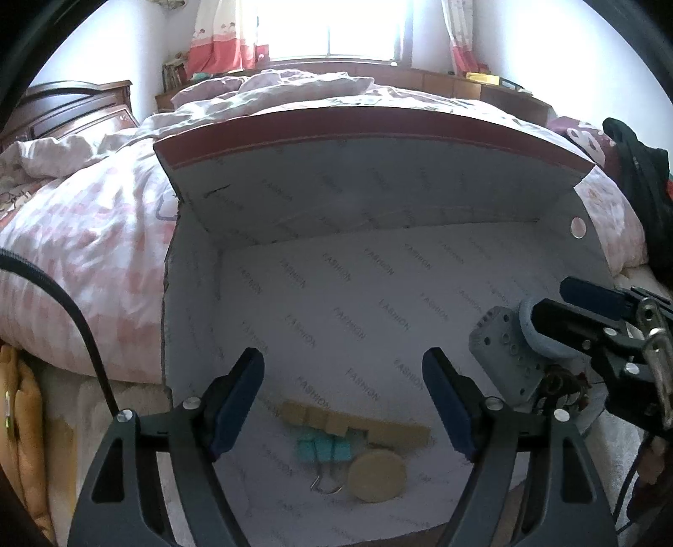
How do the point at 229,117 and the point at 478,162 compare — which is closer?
the point at 478,162

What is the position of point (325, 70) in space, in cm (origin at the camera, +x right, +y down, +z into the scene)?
(-13.4, -171.6, 156.0)

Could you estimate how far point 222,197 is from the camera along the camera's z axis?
0.366ft

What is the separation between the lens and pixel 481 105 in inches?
37.49

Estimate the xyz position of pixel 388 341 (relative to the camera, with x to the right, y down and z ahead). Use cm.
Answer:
(2.6, 3.3, 13.9)

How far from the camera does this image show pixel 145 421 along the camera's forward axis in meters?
0.056

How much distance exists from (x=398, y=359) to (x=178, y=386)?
110 millimetres

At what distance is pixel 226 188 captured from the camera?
0.348ft

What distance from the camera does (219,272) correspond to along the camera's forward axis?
14.7 centimetres

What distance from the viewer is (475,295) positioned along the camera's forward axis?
0.154m

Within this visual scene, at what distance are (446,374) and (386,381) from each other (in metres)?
0.046

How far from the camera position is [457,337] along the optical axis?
0.467 ft

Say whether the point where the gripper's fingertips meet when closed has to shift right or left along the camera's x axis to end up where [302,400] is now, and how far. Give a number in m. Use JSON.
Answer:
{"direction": "left", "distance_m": 0.020}

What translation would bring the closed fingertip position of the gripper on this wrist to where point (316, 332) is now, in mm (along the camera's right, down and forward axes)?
(-14, -8, 8)

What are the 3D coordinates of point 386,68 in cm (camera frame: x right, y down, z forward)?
(37.2, -179.1, 159.0)

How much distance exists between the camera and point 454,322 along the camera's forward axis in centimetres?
14.6

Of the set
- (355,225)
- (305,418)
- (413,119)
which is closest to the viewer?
(413,119)

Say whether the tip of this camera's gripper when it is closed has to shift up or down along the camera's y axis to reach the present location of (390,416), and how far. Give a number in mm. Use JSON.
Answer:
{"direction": "down", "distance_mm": 36}

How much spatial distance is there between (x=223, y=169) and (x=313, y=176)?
42mm

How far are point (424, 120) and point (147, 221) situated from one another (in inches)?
7.30

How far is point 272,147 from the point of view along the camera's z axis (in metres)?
0.092

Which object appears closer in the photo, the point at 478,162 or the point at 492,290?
the point at 478,162

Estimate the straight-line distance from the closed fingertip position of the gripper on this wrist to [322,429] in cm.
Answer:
4.3

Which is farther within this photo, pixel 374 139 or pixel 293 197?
pixel 293 197

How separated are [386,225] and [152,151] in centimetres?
32.1

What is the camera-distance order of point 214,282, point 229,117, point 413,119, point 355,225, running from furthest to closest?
point 229,117 → point 355,225 → point 214,282 → point 413,119

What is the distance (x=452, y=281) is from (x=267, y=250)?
120 millimetres
